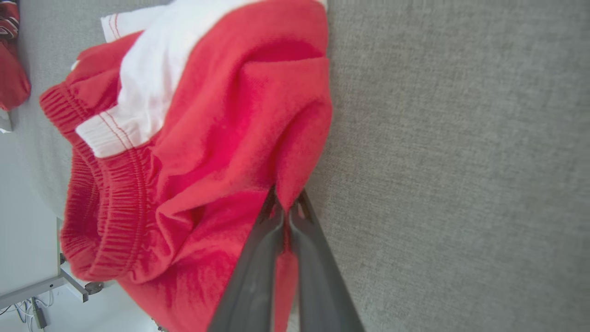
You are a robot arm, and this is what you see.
> How far is pixel (469,47) from pixel (531,186)? Answer in m. No need to be exact. Just the number.
0.05
> Verify: pixel (491,20) has smaller depth from the camera than pixel (112,67). Reply YES or NO.
YES
> How far off is pixel (531,186) from whoever took this picture? Answer in m. No need to be exact. Just the number.
0.07
> Find the distance between pixel (238,157) and pixel (126,128). Answer in m. No need to be exact. Just the number.
0.07
> Estimate how far from the lens pixel (126,128) is. Answer in m. No need to be exact. Just the number.
0.12
> Compute the depth of pixel (238,157) in camera coordinates. Answer in m. No need to be exact. Just the number.
0.09
> I'd like the distance from the camera to pixel (309,107). Answer in m. No need to be exact. Just the number.
0.09
